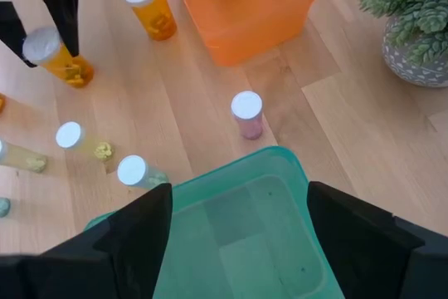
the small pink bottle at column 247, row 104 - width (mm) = 24
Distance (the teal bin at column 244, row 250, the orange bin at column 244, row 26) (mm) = 213
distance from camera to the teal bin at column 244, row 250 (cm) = 25
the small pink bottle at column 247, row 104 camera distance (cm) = 23
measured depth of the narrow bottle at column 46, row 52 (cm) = 29
